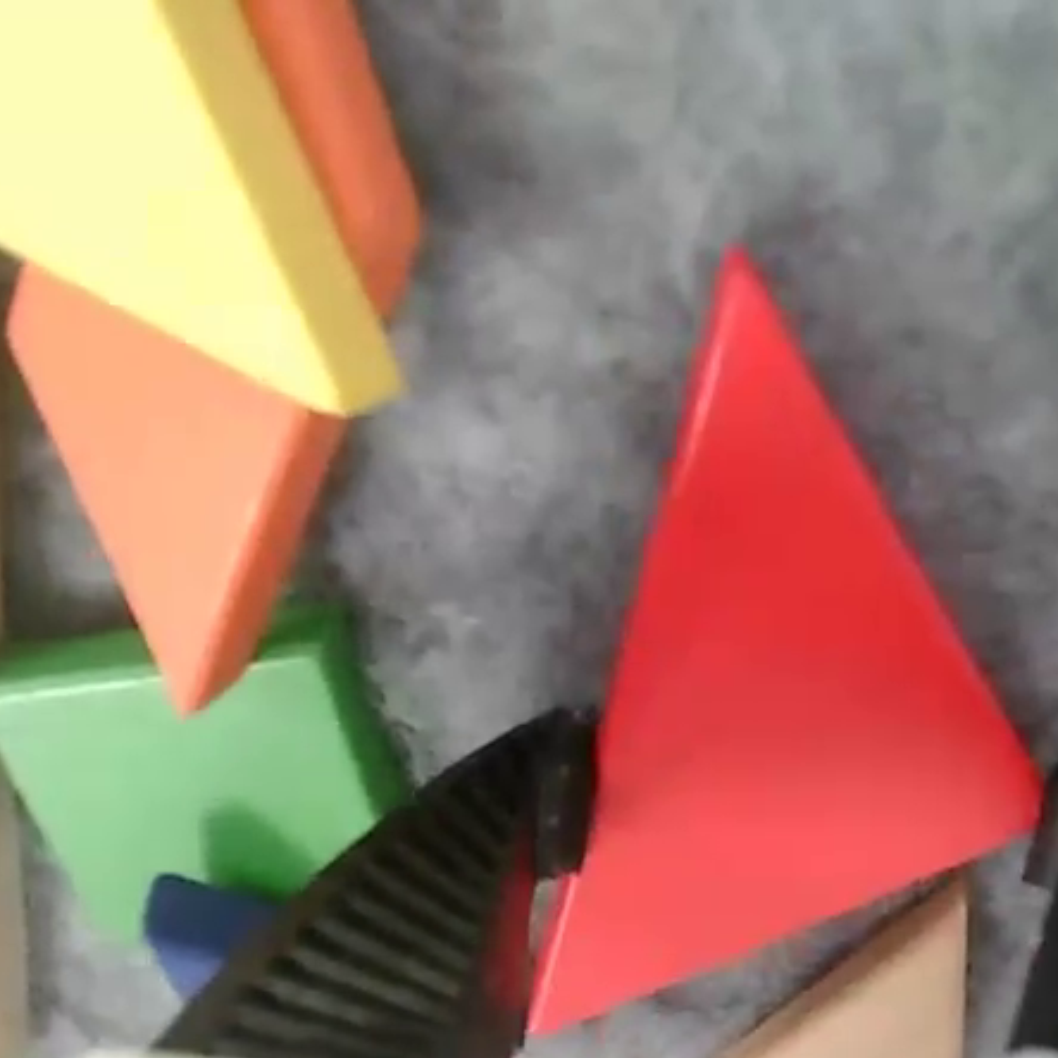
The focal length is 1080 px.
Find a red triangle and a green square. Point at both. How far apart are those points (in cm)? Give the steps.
Red triangle: at (811, 751), depth ≈ 10.8 cm
Green square: at (239, 797), depth ≈ 11.1 cm
Gap across the image ≈ 5.8 cm
Depth gap = 11.1 - 10.8 = 0.3 cm
Distance = √(gap across the image² + depth gap²) = √(5.8² + 0.3²) = 5.8 cm
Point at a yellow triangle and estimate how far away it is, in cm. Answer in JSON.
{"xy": [106, 137], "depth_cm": 7.0}
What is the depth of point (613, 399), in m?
0.098
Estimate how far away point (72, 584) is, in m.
0.112
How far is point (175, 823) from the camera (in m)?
0.113
